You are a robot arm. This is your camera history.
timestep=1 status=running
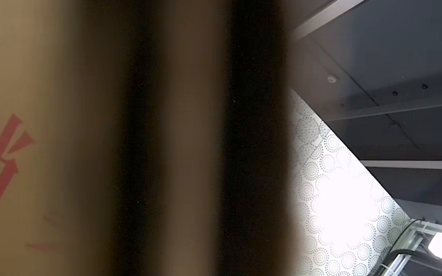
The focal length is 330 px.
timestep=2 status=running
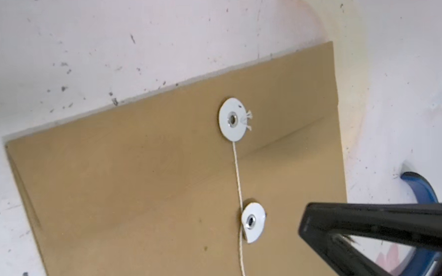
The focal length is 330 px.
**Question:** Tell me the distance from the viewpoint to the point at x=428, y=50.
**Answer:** Seen from the camera, the point at x=428, y=50 lies at a depth of 17.0 inches.

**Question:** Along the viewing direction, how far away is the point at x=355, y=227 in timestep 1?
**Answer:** From the lens, the point at x=355, y=227 in timestep 1 is about 34.9 inches away.

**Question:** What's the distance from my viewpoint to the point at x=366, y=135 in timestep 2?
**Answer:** The camera sees the point at x=366, y=135 in timestep 2 at a depth of 13.1 inches.

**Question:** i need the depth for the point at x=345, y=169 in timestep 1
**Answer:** The point at x=345, y=169 in timestep 1 lies at roughly 34.5 inches from the camera.

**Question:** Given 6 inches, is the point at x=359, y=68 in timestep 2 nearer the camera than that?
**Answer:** No

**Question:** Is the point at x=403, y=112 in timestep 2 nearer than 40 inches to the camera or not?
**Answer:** Yes

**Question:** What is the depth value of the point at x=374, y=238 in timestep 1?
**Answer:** In camera coordinates, the point at x=374, y=238 in timestep 1 has a depth of 35.6 inches.

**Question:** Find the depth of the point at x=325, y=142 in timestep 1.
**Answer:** The z-distance from the camera to the point at x=325, y=142 in timestep 1 is 33.8 inches.

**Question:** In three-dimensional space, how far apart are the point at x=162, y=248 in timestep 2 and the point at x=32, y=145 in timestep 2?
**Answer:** The distance separating the point at x=162, y=248 in timestep 2 and the point at x=32, y=145 in timestep 2 is roughly 3.2 inches.

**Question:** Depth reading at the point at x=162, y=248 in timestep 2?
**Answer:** The depth of the point at x=162, y=248 in timestep 2 is 6.7 inches.

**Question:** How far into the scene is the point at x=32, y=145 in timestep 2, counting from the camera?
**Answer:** The point at x=32, y=145 in timestep 2 sits 4.8 inches from the camera.

